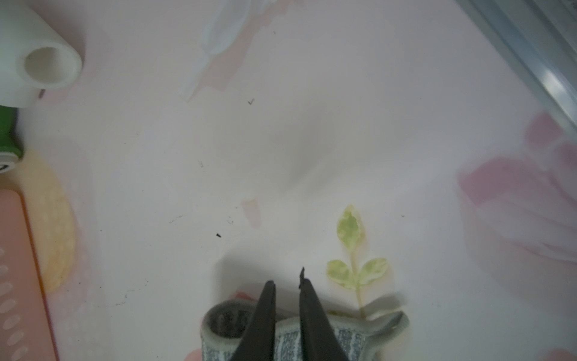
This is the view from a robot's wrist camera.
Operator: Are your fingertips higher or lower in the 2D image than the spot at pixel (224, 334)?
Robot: higher
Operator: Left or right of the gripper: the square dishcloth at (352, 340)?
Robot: right
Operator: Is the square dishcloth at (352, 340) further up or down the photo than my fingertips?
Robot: down
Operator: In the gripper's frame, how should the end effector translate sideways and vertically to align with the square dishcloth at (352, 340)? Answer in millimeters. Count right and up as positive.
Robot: (45, -65)
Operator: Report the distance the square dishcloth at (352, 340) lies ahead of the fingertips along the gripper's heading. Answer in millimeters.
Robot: 14
